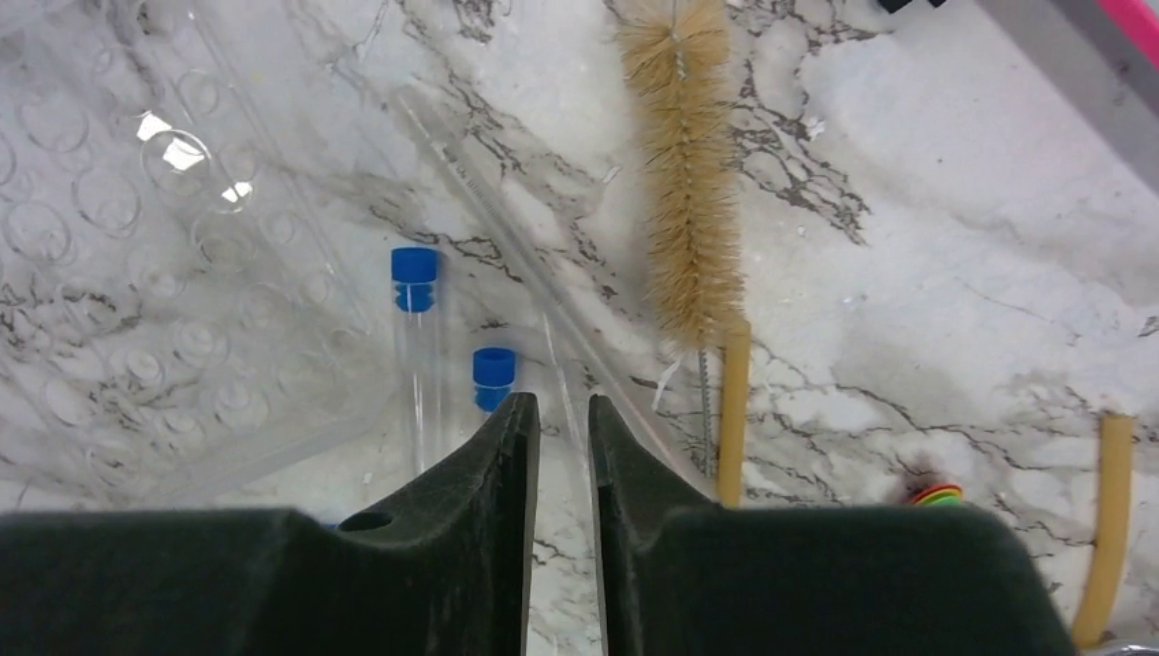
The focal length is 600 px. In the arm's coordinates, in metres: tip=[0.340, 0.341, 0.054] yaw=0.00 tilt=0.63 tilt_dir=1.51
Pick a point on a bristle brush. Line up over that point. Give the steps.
Bristle brush: at (685, 179)
Spot straight below the gripper: (560, 364)
Gap right in the picture ≈ 0.037 m
Gap up in the picture ≈ 0.056 m
Picture right, in the arm's axes = (cos(yaw), sin(yaw)) = (cos(0.00), sin(0.00)) = (1.000, 0.000)
Picture up, in the arm's axes = (-sin(yaw), cos(yaw)) = (0.000, 1.000)
Move = gap right × picture right + gap up × picture up = 0.037 × (1.000, 0.000) + 0.056 × (0.000, 1.000) = (0.037, 0.056) m
New position = tip + move = (0.340, 0.341) + (0.037, 0.056) = (0.377, 0.397) m
Distance to move = √(0.037² + 0.056²) = 0.067 m
Lined up before moving (within 0.02 m)? 0.067 ≥ 0.02, so no
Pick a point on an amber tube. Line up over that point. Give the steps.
Amber tube: at (1113, 520)
Spot straight below the gripper: (560, 364)
Gap right in the picture ≈ 0.195 m
Gap up in the picture ≈ -0.062 m
Picture right, in the arm's axes = (cos(yaw), sin(yaw)) = (cos(0.00), sin(0.00)) = (1.000, 0.000)
Picture up, in the arm's axes = (-sin(yaw), cos(yaw)) = (0.000, 1.000)
Move = gap right × picture right + gap up × picture up = 0.195 × (1.000, 0.000) + (-0.062) × (0.000, 1.000) = (0.195, -0.062) m
New position = tip + move = (0.340, 0.341) + (0.195, -0.062) = (0.535, 0.279) m
Distance to move = √(0.195² + (-0.062)²) = 0.205 m
Lined up before moving (within 0.02 m)? 0.205 ≥ 0.02, so no
